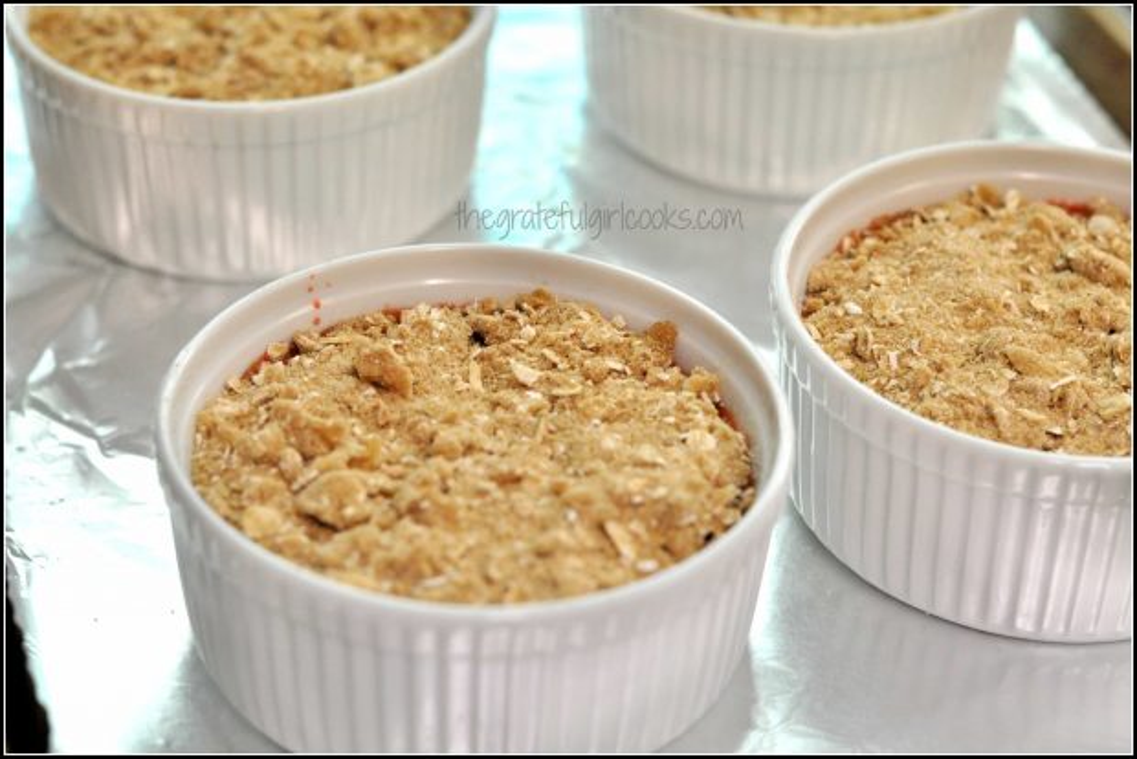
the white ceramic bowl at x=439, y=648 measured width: 9.5 centimetres.
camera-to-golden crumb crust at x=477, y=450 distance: 45.7 centimetres.
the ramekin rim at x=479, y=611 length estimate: 9.8 centimetres.
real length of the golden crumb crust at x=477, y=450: 9.4 centimetres.
